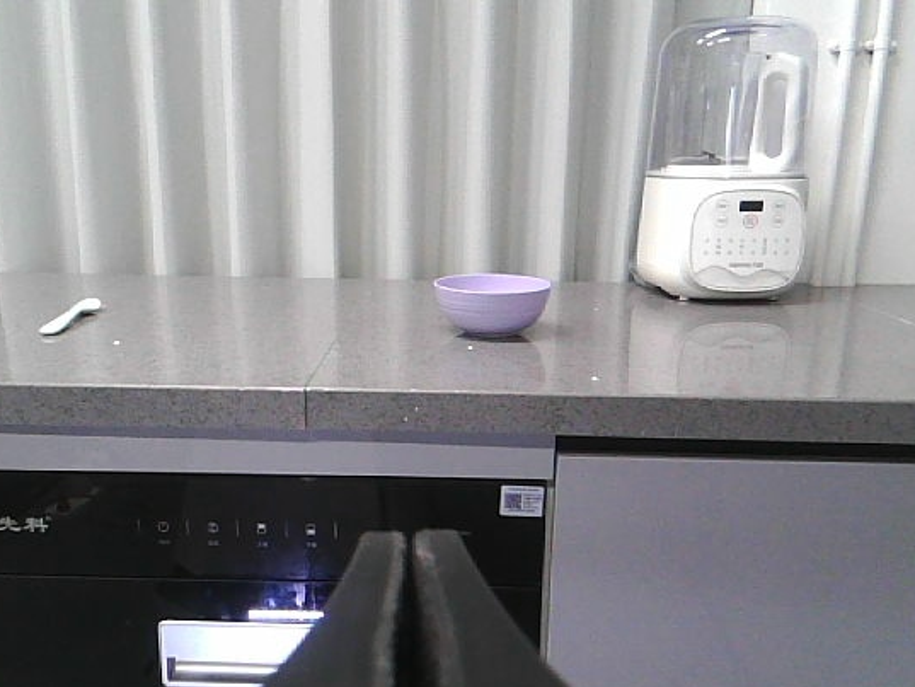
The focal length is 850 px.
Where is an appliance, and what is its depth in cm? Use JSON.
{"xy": [725, 186], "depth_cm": 110.9}
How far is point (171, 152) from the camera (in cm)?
135.6
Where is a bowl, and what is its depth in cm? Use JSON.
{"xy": [486, 305], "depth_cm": 91.3}
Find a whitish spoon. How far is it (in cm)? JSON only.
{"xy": [89, 305], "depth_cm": 107.3}
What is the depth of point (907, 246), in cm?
131.7
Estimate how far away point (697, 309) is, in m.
1.128
